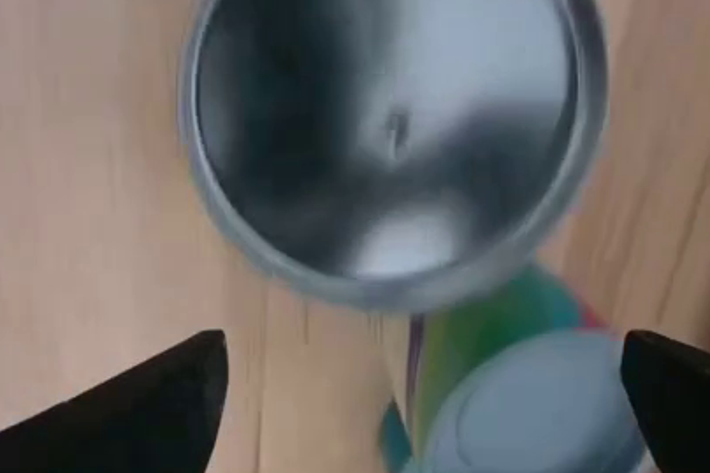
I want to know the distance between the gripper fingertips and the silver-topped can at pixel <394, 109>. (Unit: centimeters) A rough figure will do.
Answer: About 5 cm
